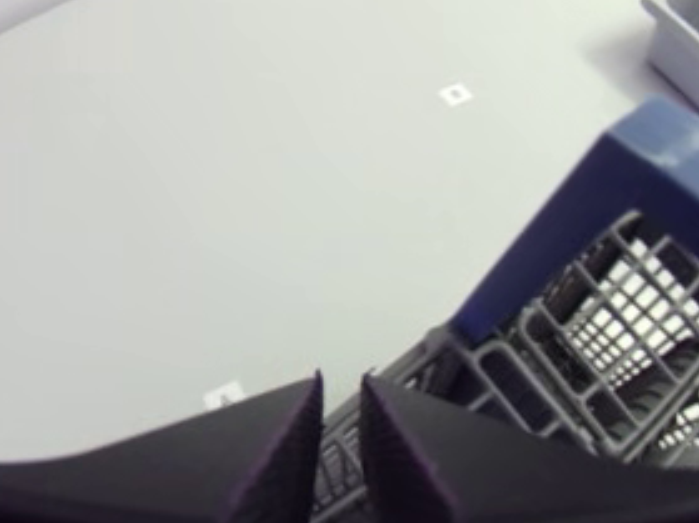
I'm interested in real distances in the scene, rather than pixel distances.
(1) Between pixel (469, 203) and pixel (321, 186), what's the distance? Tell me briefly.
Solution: That's roughly 3.3 in.
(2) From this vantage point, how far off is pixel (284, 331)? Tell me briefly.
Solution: 10.8 in or so.
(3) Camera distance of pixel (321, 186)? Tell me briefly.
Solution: Approximately 12.4 in.
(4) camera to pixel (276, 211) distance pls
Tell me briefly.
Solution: Depth: 12.1 in.
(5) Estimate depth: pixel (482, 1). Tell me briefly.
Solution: Somewhere near 15.7 in.
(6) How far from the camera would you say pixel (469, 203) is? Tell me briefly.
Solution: 12.2 in or so.
